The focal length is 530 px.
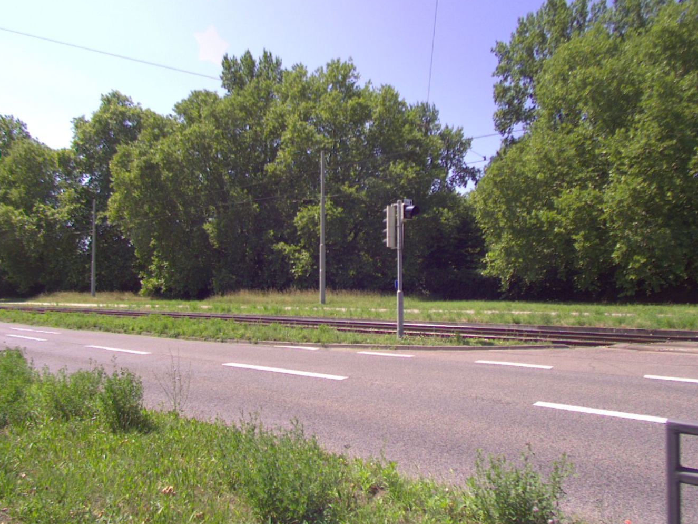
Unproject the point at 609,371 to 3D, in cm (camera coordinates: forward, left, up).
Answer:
(949, -461, -189)

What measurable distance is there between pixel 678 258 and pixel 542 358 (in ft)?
88.9

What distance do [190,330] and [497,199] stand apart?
2722 centimetres

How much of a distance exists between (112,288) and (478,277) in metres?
42.9

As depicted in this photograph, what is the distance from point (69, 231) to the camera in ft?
193

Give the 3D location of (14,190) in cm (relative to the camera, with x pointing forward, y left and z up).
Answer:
(6762, 4412, 915)

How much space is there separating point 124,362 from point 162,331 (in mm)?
7375

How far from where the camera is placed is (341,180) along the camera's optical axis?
4936 cm

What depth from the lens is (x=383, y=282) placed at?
4779 centimetres

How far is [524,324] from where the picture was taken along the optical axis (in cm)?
1938

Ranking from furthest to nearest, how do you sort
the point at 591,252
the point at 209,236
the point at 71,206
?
the point at 71,206 > the point at 209,236 > the point at 591,252

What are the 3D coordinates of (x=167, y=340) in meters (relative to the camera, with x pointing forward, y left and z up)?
(17.23, 6.08, -2.56)

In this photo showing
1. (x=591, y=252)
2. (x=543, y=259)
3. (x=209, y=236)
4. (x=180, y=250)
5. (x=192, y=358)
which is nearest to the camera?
(x=192, y=358)

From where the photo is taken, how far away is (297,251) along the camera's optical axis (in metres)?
47.2

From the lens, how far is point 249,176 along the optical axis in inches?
2089

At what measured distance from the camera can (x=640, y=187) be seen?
107 ft

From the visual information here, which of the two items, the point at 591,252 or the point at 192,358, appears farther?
the point at 591,252

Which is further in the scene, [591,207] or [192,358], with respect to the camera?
[591,207]

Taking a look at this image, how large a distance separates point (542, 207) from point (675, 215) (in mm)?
8748

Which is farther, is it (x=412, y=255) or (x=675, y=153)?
(x=412, y=255)

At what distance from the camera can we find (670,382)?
8381 millimetres

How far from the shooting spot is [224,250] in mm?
50224

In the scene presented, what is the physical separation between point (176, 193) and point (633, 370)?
150 feet
